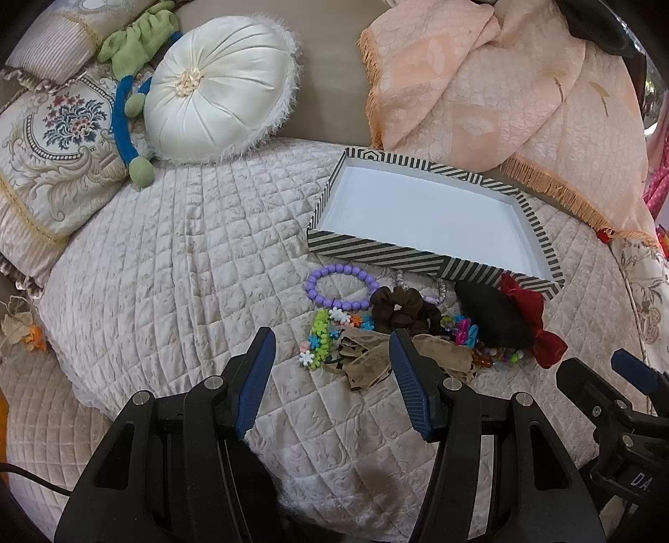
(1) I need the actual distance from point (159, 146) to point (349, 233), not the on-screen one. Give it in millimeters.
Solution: Best guess: 474 millimeters.
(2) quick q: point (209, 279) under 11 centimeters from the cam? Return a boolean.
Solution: false
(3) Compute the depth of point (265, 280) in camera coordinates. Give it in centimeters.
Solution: Depth: 27.1 centimeters.
